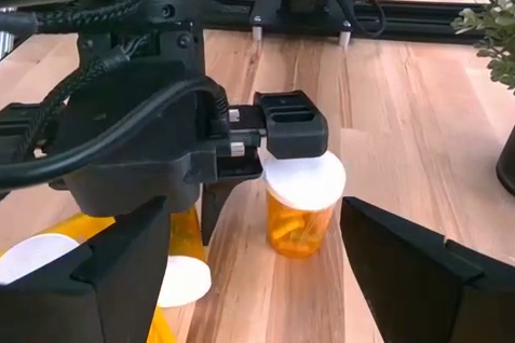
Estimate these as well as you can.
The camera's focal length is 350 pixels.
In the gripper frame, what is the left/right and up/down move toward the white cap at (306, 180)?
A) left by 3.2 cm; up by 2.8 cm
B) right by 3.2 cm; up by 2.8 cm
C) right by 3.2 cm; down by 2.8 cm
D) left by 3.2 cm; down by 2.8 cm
C
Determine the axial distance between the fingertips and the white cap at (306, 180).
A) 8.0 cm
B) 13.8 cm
A
